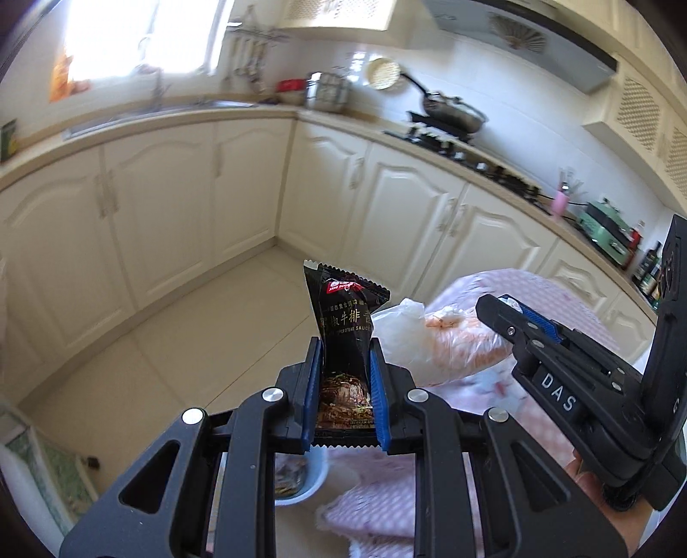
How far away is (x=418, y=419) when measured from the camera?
7.0 cm

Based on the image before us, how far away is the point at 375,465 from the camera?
35.3cm

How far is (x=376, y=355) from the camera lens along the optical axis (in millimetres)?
104

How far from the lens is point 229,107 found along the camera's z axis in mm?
798

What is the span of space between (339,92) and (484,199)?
1020 mm

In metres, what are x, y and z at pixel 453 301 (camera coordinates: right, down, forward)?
(0.170, 0.033, 0.387)

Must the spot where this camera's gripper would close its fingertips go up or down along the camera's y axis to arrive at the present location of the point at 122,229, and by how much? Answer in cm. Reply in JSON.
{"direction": "up", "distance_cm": 19.7}

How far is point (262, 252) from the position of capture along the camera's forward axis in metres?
1.445

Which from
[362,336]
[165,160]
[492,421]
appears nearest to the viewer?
[492,421]

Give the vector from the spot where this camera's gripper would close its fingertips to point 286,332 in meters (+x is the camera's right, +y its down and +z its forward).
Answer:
(-0.242, 0.187, 0.958)

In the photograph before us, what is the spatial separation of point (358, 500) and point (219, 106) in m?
1.388

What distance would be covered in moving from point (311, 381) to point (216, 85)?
1653 mm

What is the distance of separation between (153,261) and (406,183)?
3.338ft

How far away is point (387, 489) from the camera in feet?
1.128

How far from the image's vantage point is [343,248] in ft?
4.166

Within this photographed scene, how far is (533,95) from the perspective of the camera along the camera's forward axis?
2.855 feet

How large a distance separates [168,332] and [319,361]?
42.46 inches

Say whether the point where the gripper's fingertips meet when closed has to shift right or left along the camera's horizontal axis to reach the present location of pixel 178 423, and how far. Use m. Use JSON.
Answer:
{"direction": "left", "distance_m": 0.047}

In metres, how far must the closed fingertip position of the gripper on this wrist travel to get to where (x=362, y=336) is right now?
0.018

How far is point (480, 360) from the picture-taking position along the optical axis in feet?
0.490

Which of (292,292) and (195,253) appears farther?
(292,292)

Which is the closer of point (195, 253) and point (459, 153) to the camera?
point (459, 153)

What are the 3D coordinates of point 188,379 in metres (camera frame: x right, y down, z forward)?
(-0.560, 0.358, 0.790)

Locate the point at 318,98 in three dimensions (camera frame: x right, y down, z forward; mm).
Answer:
(-140, -1016, 1235)

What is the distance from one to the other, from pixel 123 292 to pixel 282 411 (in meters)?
1.033

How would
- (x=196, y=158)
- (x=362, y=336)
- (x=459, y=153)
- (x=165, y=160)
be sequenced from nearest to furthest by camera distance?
(x=362, y=336) < (x=165, y=160) < (x=196, y=158) < (x=459, y=153)
